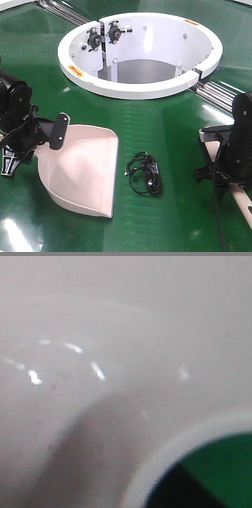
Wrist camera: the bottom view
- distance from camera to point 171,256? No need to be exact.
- approximately 12 cm
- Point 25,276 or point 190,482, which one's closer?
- point 190,482
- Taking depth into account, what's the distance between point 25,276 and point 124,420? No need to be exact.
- approximately 4 cm
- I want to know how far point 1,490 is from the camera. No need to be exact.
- approximately 9 cm
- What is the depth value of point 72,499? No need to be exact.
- approximately 10 cm
